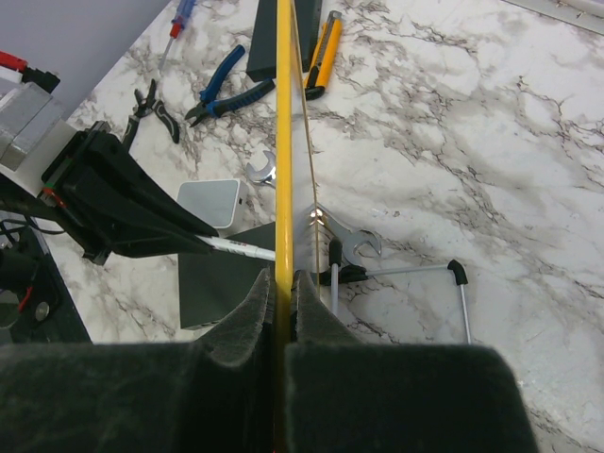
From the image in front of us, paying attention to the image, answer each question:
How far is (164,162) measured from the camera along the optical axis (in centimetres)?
58.7

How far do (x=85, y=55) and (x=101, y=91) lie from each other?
8.0 centimetres

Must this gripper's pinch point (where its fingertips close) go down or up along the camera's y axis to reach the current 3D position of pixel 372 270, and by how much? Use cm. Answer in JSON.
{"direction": "down", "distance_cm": 2.6}

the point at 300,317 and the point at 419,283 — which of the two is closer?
the point at 300,317

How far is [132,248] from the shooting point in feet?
1.068

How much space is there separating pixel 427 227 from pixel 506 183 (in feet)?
0.302

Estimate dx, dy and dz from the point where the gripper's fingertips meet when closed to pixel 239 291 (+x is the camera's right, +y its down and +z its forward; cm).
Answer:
(-7.2, 5.3, 28.7)

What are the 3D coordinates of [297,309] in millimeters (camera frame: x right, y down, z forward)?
(-2, 21, 100)

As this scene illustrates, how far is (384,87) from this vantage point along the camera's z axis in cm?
47.5

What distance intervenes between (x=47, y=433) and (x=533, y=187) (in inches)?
16.89

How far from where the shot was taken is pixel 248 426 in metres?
0.060

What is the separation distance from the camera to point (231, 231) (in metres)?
0.489

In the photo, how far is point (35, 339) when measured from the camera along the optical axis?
0.574 m

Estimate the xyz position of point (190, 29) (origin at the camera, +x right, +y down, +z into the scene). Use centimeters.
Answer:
(-21.0, -36.5, 67.0)

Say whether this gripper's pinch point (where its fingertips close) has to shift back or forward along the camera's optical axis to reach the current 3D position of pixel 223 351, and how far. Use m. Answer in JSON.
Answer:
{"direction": "back", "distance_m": 0.079}

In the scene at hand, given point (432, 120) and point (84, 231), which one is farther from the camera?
point (432, 120)

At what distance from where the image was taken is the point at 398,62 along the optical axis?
0.478 m

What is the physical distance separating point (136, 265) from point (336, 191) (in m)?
0.317

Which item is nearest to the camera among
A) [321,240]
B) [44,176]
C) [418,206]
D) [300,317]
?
[300,317]

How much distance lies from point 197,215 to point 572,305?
1.412ft

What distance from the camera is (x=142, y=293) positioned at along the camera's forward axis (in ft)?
1.718

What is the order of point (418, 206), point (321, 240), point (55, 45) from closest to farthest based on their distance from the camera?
point (418, 206)
point (321, 240)
point (55, 45)

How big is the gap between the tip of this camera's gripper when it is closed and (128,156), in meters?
0.209

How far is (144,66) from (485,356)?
2.608 feet

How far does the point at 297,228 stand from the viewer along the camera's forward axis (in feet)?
0.500

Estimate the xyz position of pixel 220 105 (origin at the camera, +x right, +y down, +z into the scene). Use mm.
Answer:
(-127, -186, 552)
